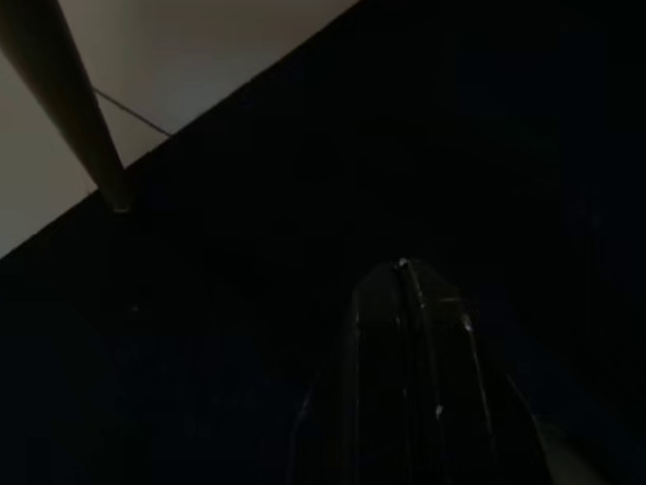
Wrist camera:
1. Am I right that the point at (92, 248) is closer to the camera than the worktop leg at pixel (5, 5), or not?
nope
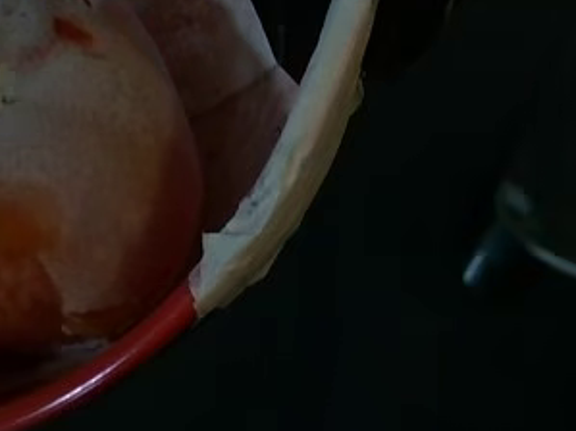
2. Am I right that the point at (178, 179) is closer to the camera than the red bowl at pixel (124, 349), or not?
nope
